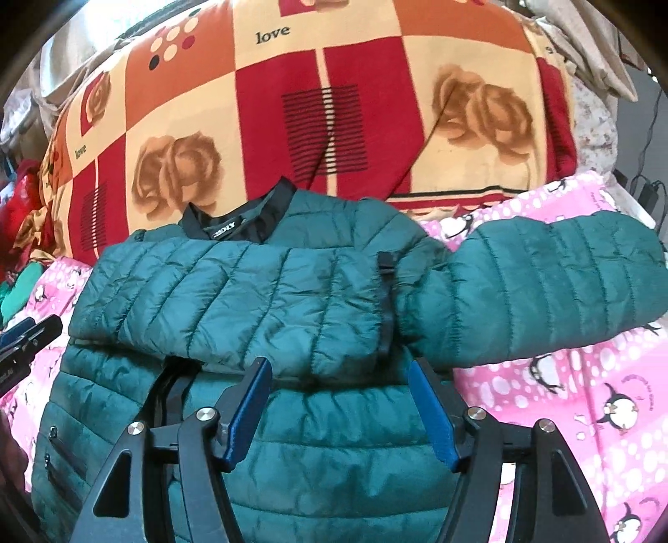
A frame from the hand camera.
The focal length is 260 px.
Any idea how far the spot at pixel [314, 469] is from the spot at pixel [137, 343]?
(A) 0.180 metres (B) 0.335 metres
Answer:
(A)
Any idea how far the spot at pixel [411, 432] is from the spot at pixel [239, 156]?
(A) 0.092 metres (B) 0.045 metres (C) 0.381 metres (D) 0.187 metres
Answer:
(C)
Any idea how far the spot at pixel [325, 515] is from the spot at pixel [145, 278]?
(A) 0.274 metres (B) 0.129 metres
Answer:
(A)
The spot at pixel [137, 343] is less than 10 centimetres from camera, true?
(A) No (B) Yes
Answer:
(A)
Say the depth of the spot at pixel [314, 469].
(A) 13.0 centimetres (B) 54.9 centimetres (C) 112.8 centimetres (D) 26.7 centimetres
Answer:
(A)
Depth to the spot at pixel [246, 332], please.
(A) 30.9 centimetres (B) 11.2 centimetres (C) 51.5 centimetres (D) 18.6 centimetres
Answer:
(D)
